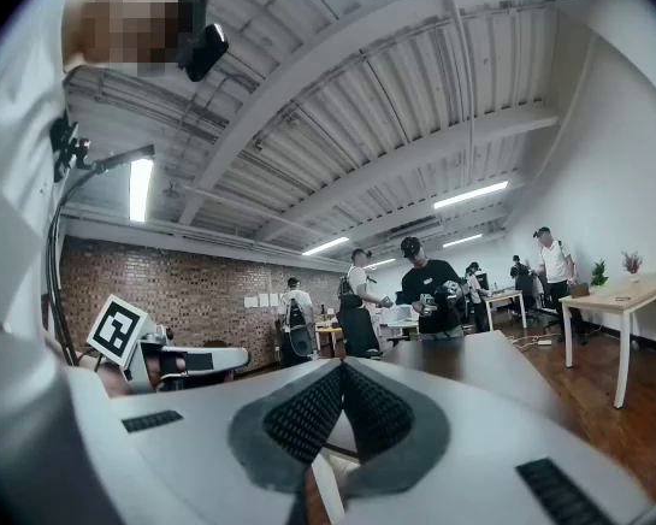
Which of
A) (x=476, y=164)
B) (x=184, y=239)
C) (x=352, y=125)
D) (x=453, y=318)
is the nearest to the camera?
(x=453, y=318)

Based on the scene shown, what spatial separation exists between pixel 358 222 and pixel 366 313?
2.703 meters

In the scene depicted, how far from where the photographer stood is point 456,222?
4.218 meters

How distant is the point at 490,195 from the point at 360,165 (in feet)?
10.830

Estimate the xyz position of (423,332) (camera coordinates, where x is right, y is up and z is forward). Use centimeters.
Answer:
(79.4, -59.0, 133.5)

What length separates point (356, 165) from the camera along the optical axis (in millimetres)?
2398

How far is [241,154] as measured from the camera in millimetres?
1953

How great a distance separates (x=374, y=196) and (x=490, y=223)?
3.875 meters

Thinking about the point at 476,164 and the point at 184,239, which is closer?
the point at 476,164

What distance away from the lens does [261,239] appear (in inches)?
148.57

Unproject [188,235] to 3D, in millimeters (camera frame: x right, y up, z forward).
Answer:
(-2512, 502, 2840)

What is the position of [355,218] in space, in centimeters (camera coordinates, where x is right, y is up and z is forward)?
(61.7, 99.6, 399.5)

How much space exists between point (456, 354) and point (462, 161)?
9.619 feet

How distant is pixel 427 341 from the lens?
3.972 ft

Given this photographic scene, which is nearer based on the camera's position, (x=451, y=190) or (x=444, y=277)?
(x=444, y=277)

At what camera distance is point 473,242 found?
441.1 centimetres

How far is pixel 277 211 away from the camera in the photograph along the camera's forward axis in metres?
3.320

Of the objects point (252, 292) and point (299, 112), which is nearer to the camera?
point (299, 112)

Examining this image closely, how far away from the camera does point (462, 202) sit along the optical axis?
3.441 meters

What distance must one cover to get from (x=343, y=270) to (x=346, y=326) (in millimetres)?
4209

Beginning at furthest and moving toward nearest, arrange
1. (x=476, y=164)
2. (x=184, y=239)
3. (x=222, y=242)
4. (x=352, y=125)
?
(x=222, y=242) > (x=184, y=239) > (x=476, y=164) > (x=352, y=125)

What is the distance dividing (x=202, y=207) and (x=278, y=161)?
5.473 feet

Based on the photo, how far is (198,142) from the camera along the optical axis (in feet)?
5.275
